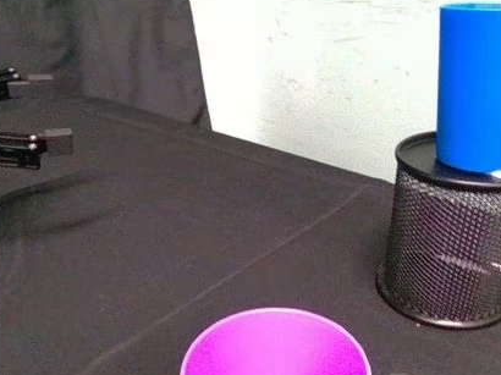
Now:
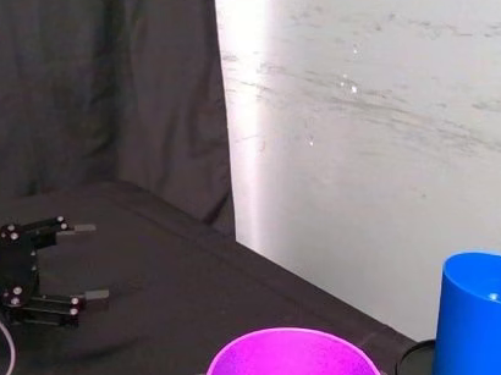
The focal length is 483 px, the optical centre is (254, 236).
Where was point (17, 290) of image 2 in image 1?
out of view
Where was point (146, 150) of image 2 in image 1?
[111, 64]
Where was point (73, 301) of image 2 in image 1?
[32, 137]
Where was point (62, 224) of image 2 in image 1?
[14, 74]
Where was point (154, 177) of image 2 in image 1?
[123, 93]
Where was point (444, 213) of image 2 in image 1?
[429, 87]
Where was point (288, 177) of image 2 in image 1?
[265, 84]
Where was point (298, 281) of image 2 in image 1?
[282, 154]
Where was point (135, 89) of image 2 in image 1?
out of view
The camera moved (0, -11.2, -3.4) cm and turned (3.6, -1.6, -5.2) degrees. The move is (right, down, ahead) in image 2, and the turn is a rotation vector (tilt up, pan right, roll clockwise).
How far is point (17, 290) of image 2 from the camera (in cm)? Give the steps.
Same point in image 1: out of view, so can't triangulate
Depth ≈ 36.8 cm
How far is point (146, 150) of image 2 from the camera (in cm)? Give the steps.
Same point in image 1: (111, 64)
Lens distortion: small
Corrected for the turn = (111, 64) rotated by (-3.6, 1.6, 5.2) degrees = (143, 87)
Disparity in y = 87 - 150 = -63 px
Pixels from centre = 87 - 236 = -149 px
Depth = (focal length · move down - pixels from centre · move ahead) / disparity = (483 · (-11.2) - (-149) · (-3.4)) / (-63) = (-5409.6 - 506.6) / (-63) = -5916.2 / (-63) = 93.9 cm
